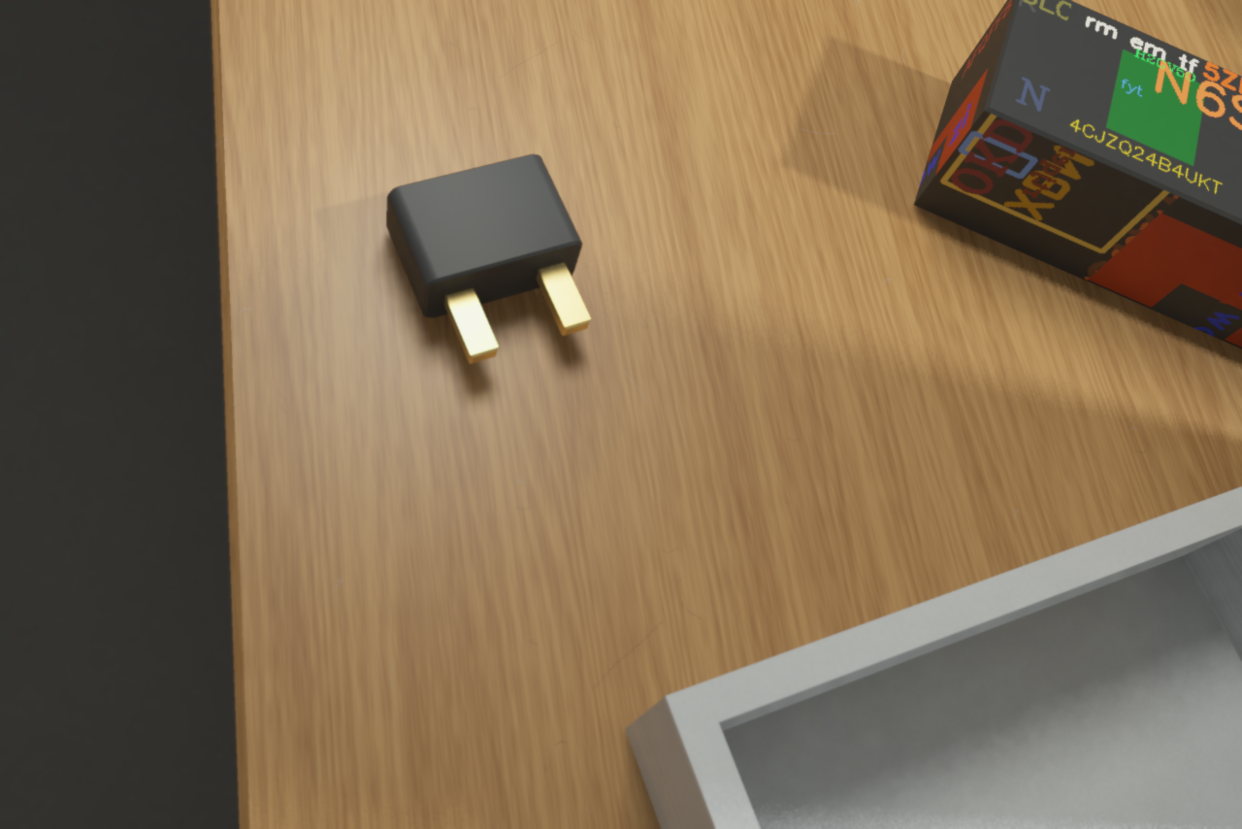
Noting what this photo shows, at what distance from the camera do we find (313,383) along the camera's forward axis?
24.5cm

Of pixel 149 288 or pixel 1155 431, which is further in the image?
pixel 149 288

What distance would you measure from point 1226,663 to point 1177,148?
12.0 cm

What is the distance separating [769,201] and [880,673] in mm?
120

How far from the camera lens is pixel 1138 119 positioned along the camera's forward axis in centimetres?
27.1

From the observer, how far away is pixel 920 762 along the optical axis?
0.235 m

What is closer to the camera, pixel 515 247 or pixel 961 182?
pixel 515 247

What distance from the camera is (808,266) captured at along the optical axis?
28.4 centimetres

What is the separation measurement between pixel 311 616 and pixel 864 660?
10.6cm

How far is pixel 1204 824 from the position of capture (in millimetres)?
241

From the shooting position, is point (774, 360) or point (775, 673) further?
point (774, 360)

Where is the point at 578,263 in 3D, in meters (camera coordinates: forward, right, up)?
(0.271, -0.010, 0.036)

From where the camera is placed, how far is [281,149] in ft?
0.878

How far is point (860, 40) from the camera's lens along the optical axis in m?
0.319

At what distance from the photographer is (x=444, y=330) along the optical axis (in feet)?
0.843

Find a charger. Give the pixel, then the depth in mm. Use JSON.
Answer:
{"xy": [487, 246], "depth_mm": 248}

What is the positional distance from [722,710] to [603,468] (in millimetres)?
69

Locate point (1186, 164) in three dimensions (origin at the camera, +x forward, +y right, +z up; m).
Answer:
(0.268, 0.132, 0.059)
